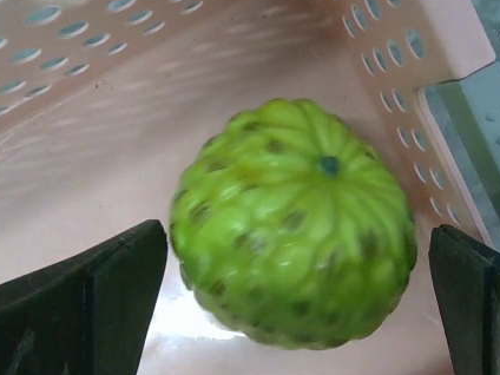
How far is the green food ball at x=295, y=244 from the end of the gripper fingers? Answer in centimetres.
3.4 cm
